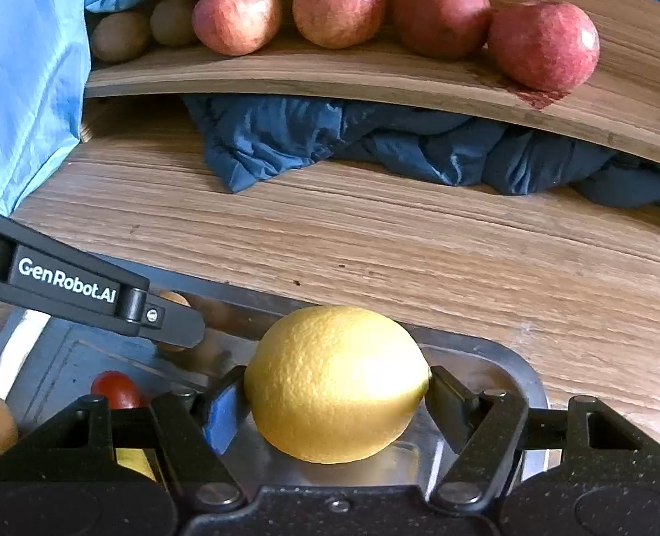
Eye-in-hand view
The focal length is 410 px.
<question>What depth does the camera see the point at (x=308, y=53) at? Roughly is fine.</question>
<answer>The point at (x=308, y=53) sits about 0.26 m away.</answer>
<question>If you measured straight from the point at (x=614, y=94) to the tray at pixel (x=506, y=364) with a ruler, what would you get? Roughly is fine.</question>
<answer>Looks like 0.20 m.</answer>
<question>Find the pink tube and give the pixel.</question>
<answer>There isn't a pink tube in this view.</answer>
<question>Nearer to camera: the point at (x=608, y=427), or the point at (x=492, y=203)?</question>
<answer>The point at (x=608, y=427) is nearer.</answer>
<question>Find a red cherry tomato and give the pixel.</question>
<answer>(x=115, y=389)</answer>
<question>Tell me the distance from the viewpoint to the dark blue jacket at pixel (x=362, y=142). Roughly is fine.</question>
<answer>Somewhere near 0.27 m.</answer>
